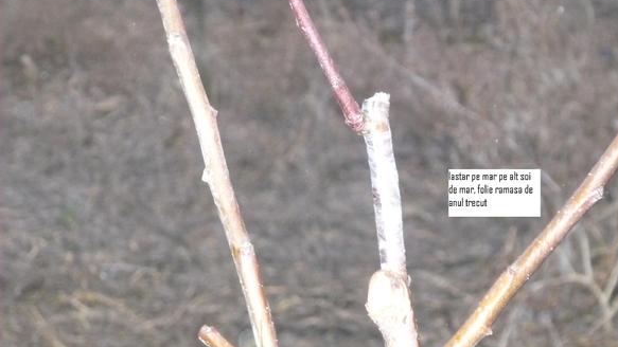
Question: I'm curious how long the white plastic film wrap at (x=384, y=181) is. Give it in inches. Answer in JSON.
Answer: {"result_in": 2.2}

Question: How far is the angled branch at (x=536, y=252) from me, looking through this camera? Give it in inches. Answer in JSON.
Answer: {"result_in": 21.0}

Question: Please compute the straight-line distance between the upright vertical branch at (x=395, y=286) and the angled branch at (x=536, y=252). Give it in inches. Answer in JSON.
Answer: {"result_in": 1.9}

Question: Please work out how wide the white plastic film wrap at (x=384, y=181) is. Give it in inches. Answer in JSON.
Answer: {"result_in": 0.4}

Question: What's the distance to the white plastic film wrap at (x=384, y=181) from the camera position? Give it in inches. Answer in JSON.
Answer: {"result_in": 20.9}

